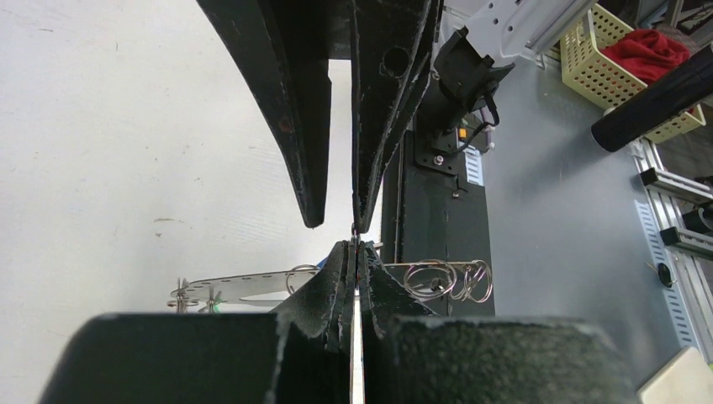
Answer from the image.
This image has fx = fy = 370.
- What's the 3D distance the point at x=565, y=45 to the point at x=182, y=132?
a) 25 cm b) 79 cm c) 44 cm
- b
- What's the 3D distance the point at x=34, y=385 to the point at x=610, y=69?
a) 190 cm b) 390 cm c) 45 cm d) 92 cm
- d
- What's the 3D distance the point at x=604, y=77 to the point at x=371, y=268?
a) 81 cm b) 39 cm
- a
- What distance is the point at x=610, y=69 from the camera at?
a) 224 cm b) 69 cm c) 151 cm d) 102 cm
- b
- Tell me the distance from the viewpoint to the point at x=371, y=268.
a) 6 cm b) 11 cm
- b
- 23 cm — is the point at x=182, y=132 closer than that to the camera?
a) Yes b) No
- b
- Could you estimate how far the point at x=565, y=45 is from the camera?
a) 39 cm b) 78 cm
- b
